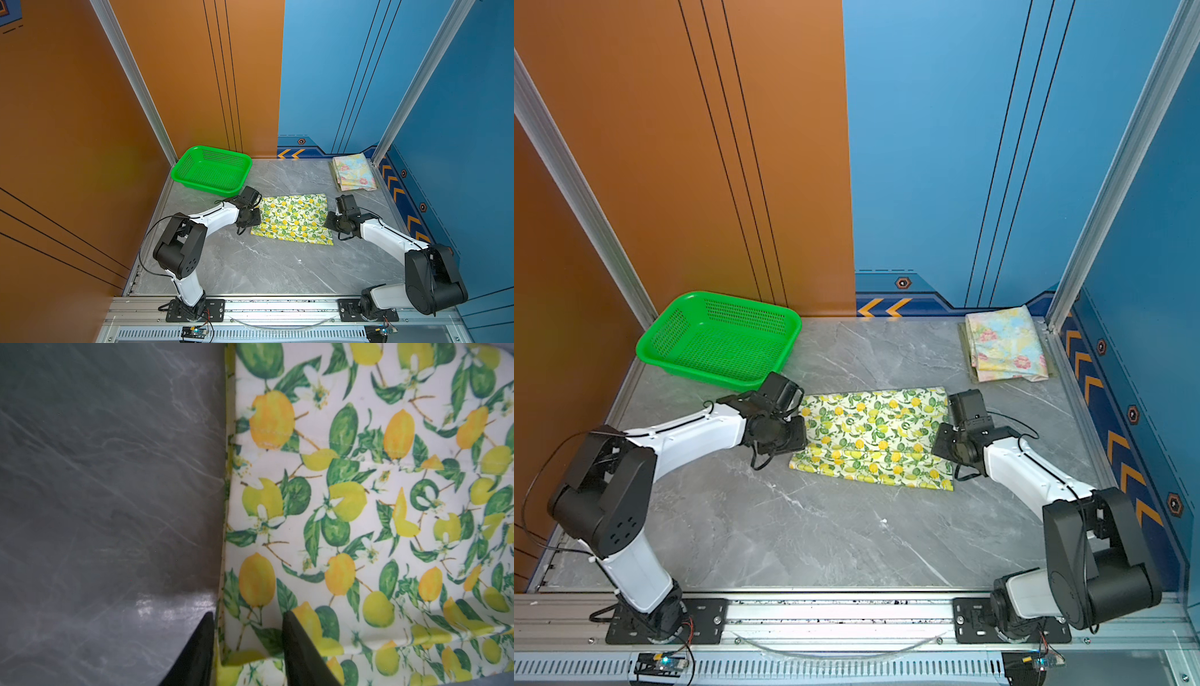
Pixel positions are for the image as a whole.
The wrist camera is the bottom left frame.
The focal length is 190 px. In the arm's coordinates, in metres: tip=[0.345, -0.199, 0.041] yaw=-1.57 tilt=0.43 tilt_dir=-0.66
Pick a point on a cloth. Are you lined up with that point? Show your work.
Cloth: pixel (369, 510)
Going straight down, the gripper lands at: (247, 621)
Offset right in the picture ~ 0.080 m
Offset up in the picture ~ 0.048 m
Picture right, in the arm's axes = (cos(yaw), sin(yaw)) = (cos(-1.57), sin(-1.57)) = (0.001, -1.000)
Picture up, in the arm's axes = (-sin(yaw), cos(yaw)) = (1.000, 0.001)
Move = offset right * picture right + offset up * picture up = 0.080 * (0.001, -1.000) + 0.048 * (1.000, 0.001) = (0.048, -0.080) m
New position = tip + move = (0.345, -0.199) + (0.048, -0.080) = (0.393, -0.279) m
Length of the move = sqrt(0.048**2 + (-0.080)**2) = 0.093 m
Lined up (within 0.02 m)? 0.093 >= 0.02, so no
